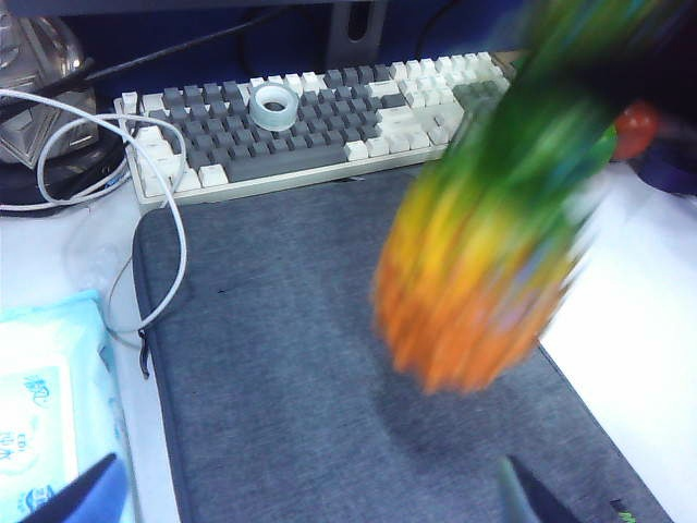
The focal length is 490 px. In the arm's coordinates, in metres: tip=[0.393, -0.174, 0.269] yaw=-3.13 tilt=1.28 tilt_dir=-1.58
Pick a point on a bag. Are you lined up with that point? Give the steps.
Bag: pixel (471, 275)
Spot straight below the gripper: below the image
Gap right in the image ≈ 0.063 m
Gap up in the image ≈ 0.111 m
Image right, in the arm's axes = (cos(yaw), sin(yaw)) = (cos(-3.13), sin(-3.13)) = (-1.000, -0.012)
Image up, in the arm's axes = (-sin(yaw), cos(yaw)) = (0.012, -1.000)
Move = gap right × image right + gap up × image up = 0.063 × (-1.000, -0.012) + 0.111 × (0.012, -1.000) = (-0.062, -0.112) m
Goal = tip + move = (0.393, -0.174) + (-0.062, -0.112) = (0.331, -0.286) m
Distance to move = √((-0.062)² + (-0.112)²) = 0.128 m
Lined up (within 0.02 m)? 0.128 ≥ 0.02, so no
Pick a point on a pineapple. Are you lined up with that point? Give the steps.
Pineapple: pixel (479, 295)
Spot straight below the gripper: below the image
Gap right in the image ≈ 0.068 m
Gap up in the image ≈ 0.107 m
Image right, in the arm's axes = (cos(yaw), sin(yaw)) = (cos(-3.13), sin(-3.13)) = (-1.000, -0.012)
Image up, in the arm's axes = (-sin(yaw), cos(yaw)) = (0.012, -1.000)
Move = gap right × image right + gap up × image up = 0.068 × (-1.000, -0.012) + 0.107 × (0.012, -1.000) = (-0.067, -0.108) m
Goal = tip + move = (0.393, -0.174) + (-0.067, -0.108) = (0.326, -0.282) m
Distance to move = √((-0.067)² + (-0.108)²) = 0.127 m
Lined up (within 0.02 m)? 0.127 ≥ 0.02, so no
